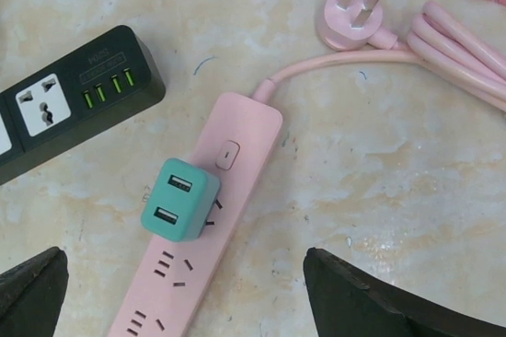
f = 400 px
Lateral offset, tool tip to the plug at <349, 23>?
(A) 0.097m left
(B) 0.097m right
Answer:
(B)
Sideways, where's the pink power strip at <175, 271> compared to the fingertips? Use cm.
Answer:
1.1cm left
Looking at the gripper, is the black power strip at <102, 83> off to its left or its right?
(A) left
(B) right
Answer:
(A)
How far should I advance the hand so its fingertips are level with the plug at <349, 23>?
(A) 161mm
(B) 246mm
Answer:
(A)
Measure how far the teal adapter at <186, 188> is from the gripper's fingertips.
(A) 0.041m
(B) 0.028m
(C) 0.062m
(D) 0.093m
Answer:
(C)
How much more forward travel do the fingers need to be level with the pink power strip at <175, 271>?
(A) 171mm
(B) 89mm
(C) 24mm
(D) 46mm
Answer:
(D)
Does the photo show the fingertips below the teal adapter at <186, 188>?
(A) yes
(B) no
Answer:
(A)
